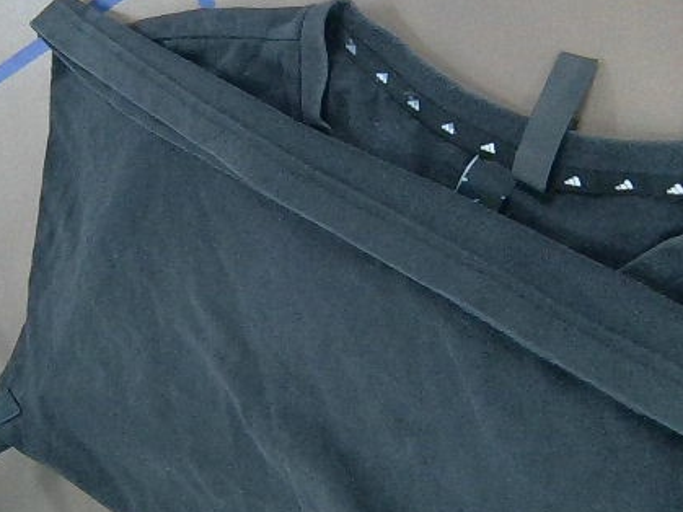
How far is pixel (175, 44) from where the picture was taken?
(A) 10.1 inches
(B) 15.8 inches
B

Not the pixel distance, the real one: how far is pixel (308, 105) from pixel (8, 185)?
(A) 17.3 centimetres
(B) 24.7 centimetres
B

